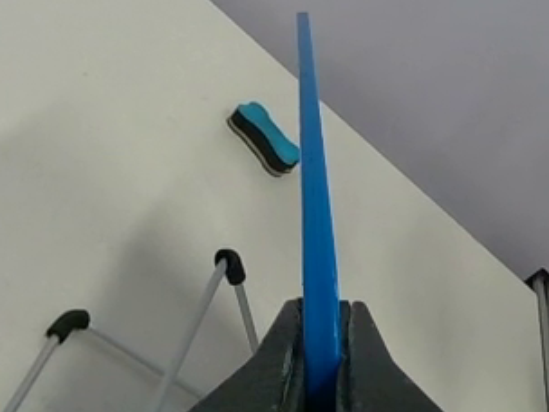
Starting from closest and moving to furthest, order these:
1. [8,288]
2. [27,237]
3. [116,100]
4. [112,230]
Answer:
[8,288], [27,237], [112,230], [116,100]

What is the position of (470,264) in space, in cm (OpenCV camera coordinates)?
(22.8, 6.8, 80.1)

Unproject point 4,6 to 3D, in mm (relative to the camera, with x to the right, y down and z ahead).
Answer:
(-199, -148, 560)

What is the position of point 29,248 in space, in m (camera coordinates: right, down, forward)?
(-0.139, 0.025, 0.427)

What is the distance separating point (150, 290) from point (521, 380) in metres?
0.43

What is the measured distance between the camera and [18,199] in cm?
44.7

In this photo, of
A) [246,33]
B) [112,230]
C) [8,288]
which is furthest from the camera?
[246,33]

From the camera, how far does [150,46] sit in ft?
2.17

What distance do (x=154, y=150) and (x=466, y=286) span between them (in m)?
0.38

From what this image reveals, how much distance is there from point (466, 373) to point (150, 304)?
0.33 metres

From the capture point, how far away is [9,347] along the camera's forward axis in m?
0.38

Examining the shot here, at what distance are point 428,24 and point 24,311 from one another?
579 mm

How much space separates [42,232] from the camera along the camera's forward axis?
440mm

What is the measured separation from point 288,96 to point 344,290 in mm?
261

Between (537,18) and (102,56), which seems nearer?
(102,56)

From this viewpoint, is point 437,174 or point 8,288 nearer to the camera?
point 8,288

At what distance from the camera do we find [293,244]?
0.60m

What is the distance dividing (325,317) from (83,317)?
0.31m

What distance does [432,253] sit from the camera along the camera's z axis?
2.479 feet

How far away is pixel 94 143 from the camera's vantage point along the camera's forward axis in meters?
0.52

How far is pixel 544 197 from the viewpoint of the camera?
2.841 feet

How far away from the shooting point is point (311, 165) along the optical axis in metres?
0.16

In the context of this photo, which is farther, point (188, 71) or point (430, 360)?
point (188, 71)
